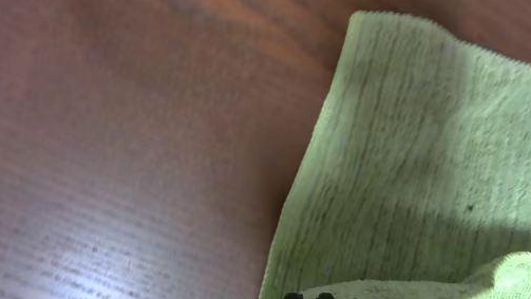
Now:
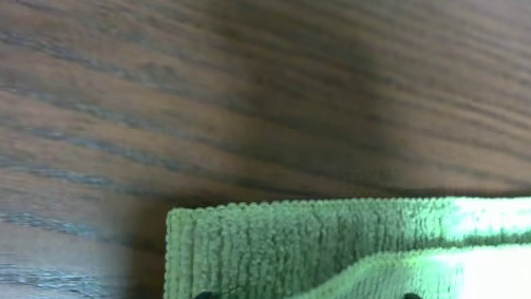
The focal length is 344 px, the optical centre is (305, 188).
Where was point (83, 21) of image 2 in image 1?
out of view
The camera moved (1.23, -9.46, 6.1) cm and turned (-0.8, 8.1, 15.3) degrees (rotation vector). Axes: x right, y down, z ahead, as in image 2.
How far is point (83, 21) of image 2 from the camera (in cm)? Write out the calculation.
Same point in image 1: out of view, so can't triangulate
Depth by eye ≈ 9.6 cm
